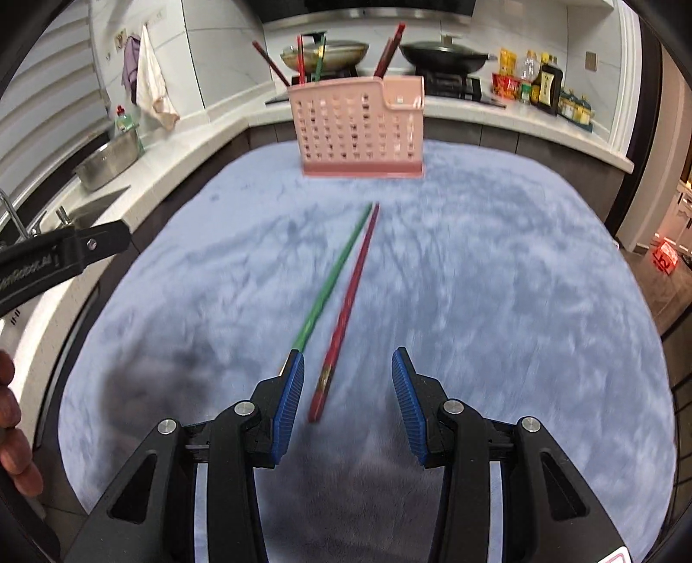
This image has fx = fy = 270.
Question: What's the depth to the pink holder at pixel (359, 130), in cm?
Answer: Depth: 31.9 centimetres.

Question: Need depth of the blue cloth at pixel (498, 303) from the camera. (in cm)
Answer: 20.5 centimetres from the camera.

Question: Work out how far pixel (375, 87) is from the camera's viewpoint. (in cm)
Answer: 26.6 centimetres from the camera.

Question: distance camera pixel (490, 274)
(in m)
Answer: It's roughly 0.225 metres from the lens.

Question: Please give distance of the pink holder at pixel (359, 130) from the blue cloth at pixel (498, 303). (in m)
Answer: About 0.280 metres, straight-line.

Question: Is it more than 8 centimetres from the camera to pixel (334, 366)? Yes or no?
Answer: Yes.

